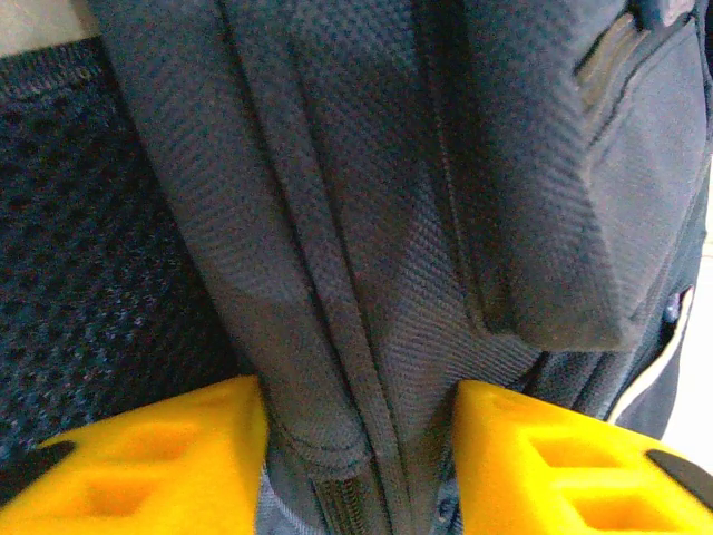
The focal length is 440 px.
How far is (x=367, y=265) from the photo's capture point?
0.07 metres

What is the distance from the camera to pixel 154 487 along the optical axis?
0.06 metres

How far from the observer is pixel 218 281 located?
0.07m

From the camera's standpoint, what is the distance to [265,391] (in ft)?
0.27

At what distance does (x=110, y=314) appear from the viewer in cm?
7.8

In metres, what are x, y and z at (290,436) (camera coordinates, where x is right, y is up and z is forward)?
(-0.012, -0.032, 0.081)

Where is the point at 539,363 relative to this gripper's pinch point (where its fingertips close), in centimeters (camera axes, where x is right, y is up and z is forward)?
(4.4, 0.6, 1.1)

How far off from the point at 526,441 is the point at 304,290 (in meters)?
0.04

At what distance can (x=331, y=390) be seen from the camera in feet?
0.25

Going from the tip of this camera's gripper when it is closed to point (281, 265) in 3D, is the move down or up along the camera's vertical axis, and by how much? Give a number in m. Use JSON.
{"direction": "up", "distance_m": 0.030}

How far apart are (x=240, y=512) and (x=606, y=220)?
7.5cm

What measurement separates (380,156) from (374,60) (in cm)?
1.3

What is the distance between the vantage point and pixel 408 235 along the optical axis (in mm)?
73

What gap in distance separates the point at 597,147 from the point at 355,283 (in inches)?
1.71

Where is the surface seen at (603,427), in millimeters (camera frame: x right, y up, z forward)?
(40, -26, 70)

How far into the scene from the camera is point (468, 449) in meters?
0.08

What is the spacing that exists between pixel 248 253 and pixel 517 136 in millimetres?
43

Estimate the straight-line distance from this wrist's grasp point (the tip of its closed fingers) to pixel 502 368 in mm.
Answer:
33

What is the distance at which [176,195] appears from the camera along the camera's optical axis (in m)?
0.07

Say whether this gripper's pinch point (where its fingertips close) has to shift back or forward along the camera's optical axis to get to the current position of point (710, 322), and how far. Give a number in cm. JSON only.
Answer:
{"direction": "forward", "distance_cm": 45.4}

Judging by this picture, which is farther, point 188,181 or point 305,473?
point 305,473

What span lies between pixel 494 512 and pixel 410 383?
0.080ft

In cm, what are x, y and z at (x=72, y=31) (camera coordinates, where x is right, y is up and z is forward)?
(-4.0, 3.4, 6.2)
